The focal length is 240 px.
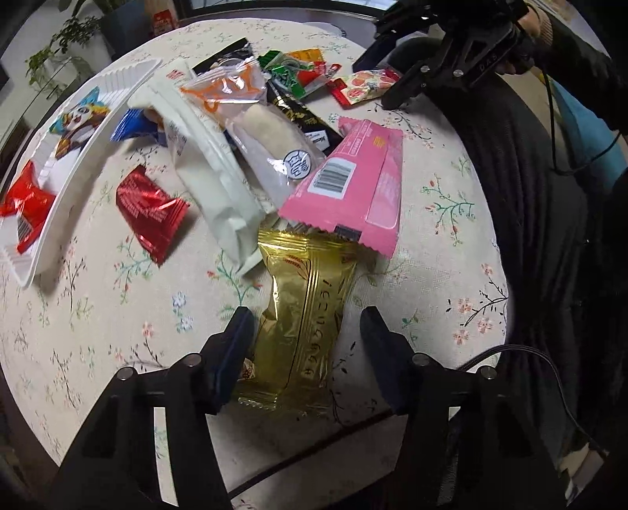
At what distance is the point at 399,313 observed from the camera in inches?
5.00

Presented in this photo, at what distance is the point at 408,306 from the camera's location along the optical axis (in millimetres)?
128

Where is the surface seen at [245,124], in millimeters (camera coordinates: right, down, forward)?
(-33, -71, 117)

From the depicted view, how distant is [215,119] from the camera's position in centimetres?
11.1

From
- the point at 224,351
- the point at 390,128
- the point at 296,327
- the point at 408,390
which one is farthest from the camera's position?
the point at 390,128

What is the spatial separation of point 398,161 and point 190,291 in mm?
147

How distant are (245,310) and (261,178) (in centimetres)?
7.0

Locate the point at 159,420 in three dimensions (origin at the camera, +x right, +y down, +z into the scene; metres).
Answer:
(-0.096, 0.111, 0.109)

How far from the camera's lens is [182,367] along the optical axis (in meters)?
0.068

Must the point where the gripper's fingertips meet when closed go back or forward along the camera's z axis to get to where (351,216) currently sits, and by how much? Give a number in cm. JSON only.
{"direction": "back", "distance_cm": 3.4}

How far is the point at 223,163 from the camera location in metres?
0.113

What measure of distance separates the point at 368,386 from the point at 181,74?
237 millimetres

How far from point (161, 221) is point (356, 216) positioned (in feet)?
0.391

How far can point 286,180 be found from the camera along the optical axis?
0.124 metres

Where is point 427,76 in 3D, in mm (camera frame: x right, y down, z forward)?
(90, -130, 126)

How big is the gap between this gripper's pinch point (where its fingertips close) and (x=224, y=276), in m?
0.053

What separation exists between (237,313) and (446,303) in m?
0.121

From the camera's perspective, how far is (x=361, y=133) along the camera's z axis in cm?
12.4

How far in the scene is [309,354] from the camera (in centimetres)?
10.7

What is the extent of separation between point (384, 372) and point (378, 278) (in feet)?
0.211

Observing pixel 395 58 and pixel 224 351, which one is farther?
pixel 395 58

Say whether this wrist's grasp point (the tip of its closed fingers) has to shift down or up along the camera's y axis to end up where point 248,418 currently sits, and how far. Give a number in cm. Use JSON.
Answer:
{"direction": "down", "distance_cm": 6.0}

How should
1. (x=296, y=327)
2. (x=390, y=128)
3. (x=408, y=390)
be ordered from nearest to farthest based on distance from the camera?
1. (x=408, y=390)
2. (x=296, y=327)
3. (x=390, y=128)

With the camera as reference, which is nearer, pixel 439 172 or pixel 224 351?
pixel 224 351

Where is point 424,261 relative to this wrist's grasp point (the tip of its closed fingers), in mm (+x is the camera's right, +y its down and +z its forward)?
(73, -30, 5)

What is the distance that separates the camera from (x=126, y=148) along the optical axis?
0.557 ft
